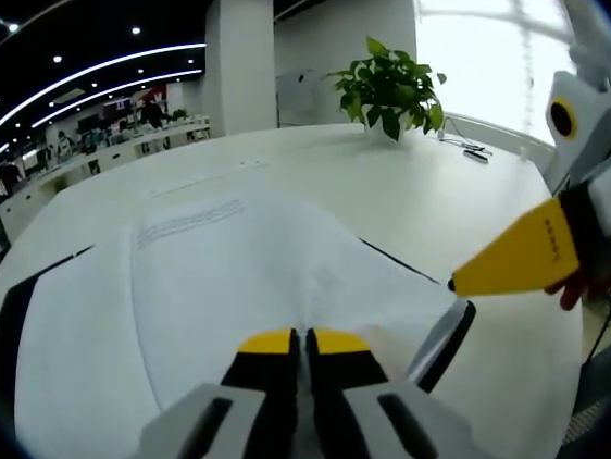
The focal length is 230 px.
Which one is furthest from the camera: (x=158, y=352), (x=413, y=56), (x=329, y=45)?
(x=329, y=45)

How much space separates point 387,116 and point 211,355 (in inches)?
26.86

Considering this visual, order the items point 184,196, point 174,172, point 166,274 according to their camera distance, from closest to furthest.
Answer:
point 166,274, point 184,196, point 174,172

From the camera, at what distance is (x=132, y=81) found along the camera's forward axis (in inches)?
149.32

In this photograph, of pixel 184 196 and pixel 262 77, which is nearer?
pixel 184 196

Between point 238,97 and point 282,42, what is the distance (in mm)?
1722

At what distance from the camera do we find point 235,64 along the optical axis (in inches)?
81.74

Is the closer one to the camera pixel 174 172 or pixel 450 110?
pixel 174 172

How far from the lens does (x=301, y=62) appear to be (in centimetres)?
274.8

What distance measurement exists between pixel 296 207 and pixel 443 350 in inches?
7.96

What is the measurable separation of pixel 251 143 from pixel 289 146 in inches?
6.42

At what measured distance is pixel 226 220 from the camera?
23.6 centimetres

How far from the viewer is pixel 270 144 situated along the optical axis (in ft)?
2.207

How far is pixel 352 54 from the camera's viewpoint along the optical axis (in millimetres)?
2157

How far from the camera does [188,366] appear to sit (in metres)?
0.096

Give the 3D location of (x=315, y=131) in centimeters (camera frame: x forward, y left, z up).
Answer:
(93.0, -4.6, 42.7)

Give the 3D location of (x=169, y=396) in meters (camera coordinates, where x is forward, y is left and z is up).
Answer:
(0.078, 0.069, -0.086)

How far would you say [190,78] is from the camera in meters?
4.931

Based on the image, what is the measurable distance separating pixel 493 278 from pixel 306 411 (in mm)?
103

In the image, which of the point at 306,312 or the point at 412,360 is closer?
the point at 412,360

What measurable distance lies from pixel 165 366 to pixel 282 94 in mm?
3788

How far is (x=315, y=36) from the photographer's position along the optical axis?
2413 mm

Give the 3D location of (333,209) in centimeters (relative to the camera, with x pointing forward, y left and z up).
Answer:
(27.3, -3.3, 2.4)
